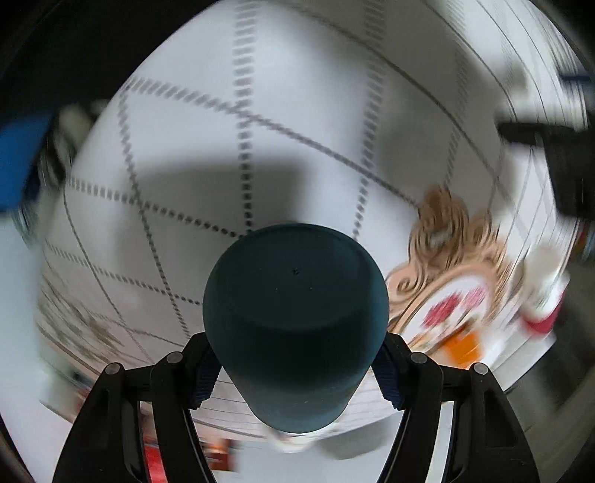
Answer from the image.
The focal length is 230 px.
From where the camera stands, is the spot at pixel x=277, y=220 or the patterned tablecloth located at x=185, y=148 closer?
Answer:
patterned tablecloth located at x=185, y=148
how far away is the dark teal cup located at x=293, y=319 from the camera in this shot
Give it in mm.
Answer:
66
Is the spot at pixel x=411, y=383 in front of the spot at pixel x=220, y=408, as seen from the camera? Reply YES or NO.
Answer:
YES
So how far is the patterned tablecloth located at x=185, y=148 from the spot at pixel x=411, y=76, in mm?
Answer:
99
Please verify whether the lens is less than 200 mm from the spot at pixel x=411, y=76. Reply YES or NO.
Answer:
YES
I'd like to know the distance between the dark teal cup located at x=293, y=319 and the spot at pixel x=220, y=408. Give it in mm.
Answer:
223
